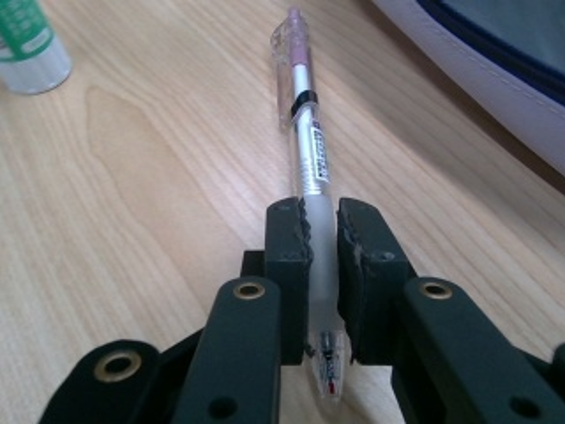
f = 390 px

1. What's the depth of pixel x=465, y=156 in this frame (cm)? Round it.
13
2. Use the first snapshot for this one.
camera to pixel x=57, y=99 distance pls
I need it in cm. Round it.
15
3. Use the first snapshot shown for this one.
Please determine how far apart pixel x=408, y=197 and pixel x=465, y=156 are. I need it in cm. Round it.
3
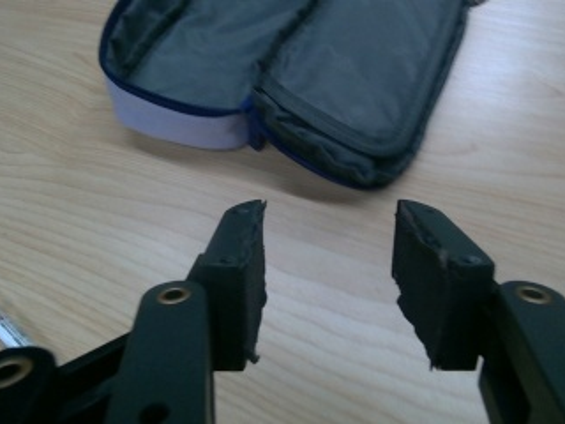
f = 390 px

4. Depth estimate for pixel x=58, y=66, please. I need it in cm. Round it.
31
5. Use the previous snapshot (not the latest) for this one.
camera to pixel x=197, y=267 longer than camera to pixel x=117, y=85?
no
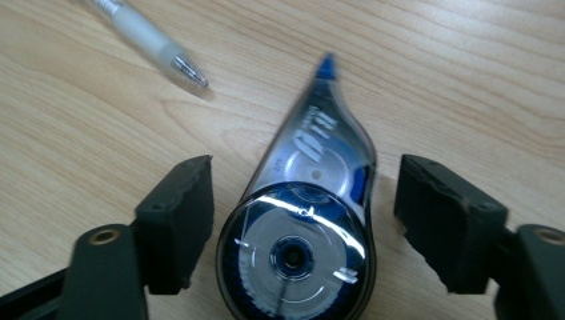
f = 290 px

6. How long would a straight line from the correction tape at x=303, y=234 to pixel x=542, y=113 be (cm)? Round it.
11
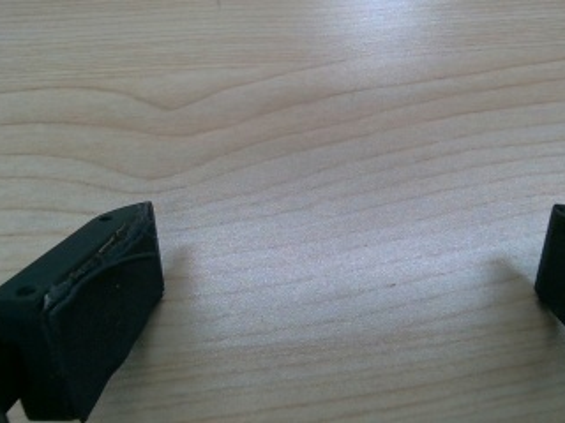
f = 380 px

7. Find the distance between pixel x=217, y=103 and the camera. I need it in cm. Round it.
12
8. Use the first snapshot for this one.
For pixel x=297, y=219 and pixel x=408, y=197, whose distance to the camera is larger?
pixel x=408, y=197
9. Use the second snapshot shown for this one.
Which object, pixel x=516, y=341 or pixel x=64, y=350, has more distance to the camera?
pixel x=64, y=350
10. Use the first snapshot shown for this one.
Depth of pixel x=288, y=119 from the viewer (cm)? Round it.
13
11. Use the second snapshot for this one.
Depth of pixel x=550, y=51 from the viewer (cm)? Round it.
26
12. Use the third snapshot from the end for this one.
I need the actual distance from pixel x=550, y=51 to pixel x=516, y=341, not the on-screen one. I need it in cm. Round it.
29
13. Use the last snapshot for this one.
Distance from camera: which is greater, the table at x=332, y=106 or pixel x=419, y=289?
table at x=332, y=106
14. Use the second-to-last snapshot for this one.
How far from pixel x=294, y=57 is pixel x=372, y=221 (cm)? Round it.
8
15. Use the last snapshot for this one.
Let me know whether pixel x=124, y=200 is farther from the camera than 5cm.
yes
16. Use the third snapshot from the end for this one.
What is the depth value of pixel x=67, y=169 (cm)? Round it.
25
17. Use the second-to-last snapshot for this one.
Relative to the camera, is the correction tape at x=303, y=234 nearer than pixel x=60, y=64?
yes
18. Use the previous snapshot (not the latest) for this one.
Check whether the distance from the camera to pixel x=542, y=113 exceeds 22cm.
no
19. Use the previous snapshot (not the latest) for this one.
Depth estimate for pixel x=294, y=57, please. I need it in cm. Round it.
13
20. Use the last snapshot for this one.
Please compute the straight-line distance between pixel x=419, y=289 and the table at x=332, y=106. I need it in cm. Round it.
6
